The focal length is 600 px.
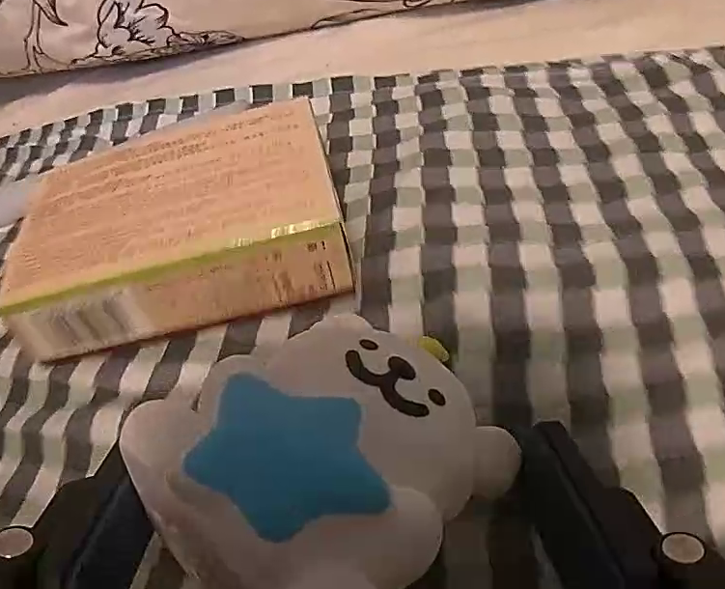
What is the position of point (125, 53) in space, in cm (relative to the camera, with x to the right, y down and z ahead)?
(-14.2, -14.3, 31.6)

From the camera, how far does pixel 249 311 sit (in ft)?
0.547

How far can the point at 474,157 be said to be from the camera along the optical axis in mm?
202

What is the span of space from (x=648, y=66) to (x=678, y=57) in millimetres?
17

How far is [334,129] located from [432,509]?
0.176 metres

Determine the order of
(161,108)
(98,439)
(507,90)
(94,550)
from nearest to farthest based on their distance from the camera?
(94,550) → (98,439) → (507,90) → (161,108)

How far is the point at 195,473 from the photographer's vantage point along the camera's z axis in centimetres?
7.7

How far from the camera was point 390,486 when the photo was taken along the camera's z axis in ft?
0.279

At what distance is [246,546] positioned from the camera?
75 mm

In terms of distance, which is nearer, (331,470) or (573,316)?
(331,470)

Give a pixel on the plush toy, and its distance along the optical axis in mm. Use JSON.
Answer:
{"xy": [312, 471], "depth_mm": 80}

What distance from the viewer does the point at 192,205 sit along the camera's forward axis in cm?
16.5

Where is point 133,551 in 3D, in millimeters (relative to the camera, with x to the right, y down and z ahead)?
(-37, 42, 86)

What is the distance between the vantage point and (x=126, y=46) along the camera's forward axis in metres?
0.312

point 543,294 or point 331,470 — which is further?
point 543,294

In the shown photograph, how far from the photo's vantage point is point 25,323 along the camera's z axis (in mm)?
154

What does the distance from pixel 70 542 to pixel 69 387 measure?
0.104 meters

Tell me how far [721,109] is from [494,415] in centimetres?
15.2
